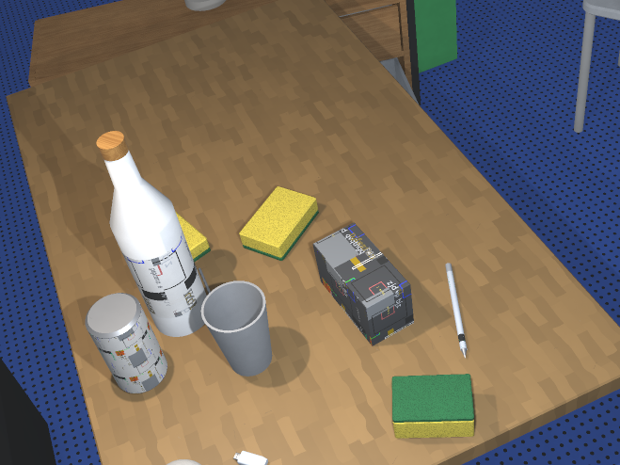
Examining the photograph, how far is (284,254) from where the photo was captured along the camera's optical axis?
3.739 ft

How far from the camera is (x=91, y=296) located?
114.6 centimetres

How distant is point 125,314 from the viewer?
95.2 centimetres

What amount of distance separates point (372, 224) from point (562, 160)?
1.563 m

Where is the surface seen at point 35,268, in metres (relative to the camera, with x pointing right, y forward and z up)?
(-0.847, 2.564, -0.112)

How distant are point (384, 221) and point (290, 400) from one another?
1.007 ft

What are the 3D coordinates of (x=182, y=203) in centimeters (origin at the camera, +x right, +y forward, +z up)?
(-19.3, 125.1, 4.3)

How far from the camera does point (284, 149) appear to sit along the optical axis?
1.304 metres

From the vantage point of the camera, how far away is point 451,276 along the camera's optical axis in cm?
106.7

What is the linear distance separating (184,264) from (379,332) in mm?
250

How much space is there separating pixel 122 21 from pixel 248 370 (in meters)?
1.286

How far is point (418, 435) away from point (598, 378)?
21.8cm

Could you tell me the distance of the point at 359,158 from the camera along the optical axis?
1262 millimetres

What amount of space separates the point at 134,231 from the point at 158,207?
38 mm

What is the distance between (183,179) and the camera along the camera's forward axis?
50.77 inches

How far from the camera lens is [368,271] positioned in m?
1.003

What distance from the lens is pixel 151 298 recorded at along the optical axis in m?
1.025

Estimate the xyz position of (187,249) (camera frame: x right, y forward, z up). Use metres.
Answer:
(-0.149, 1.012, -0.021)
